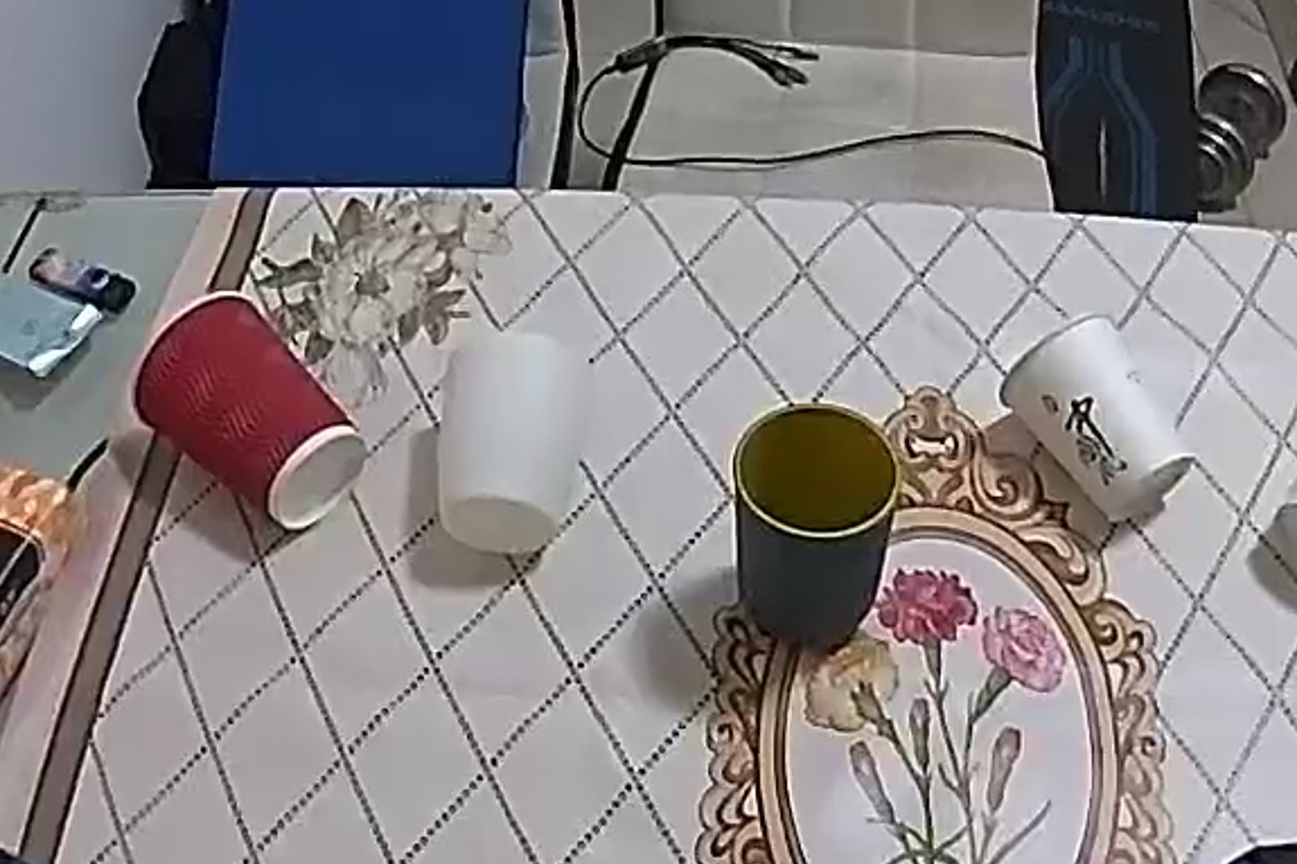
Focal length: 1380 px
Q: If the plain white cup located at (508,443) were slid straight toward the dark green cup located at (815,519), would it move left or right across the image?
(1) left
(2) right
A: 2
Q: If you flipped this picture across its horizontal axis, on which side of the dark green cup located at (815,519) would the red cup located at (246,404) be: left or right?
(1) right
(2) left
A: 2
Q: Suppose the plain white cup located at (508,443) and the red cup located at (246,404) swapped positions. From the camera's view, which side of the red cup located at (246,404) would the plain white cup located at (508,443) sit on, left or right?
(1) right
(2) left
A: 2
